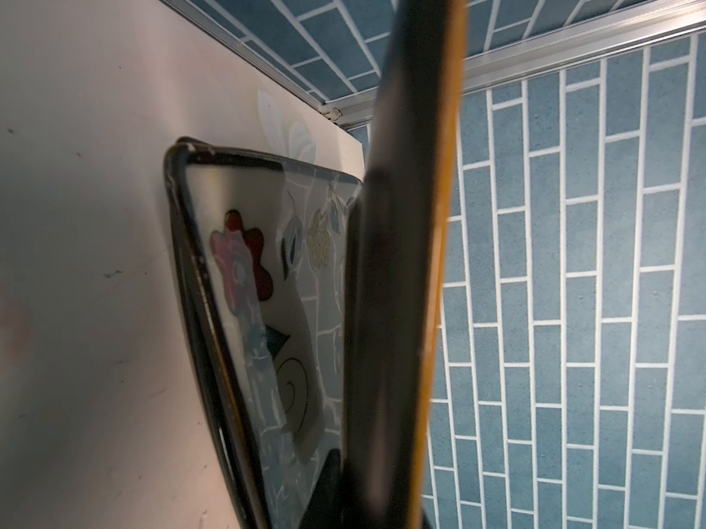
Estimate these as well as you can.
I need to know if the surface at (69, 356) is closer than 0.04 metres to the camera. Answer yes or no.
No.
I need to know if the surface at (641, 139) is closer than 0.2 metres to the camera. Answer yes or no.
No.
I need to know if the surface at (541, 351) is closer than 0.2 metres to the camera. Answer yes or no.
No.
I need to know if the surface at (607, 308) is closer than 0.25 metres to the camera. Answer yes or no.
No.
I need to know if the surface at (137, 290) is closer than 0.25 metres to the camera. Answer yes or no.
Yes.
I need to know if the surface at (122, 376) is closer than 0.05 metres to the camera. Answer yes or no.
No.
